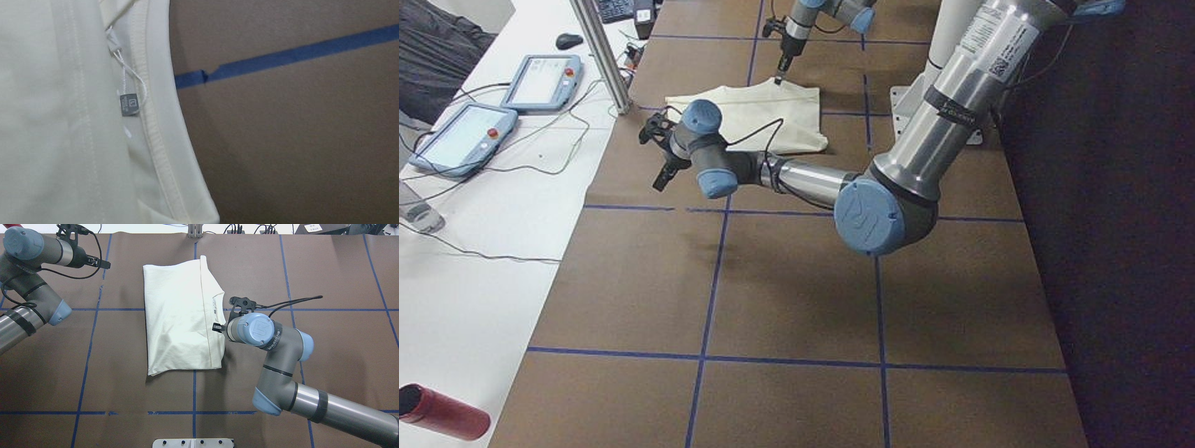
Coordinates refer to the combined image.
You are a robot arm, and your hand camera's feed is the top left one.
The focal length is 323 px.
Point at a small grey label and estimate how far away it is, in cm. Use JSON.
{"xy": [128, 105], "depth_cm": 20.5}
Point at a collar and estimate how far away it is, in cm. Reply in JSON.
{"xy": [155, 126], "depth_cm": 19.4}
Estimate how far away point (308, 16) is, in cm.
21.3
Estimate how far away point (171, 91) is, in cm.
20.1
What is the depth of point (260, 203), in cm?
18.3
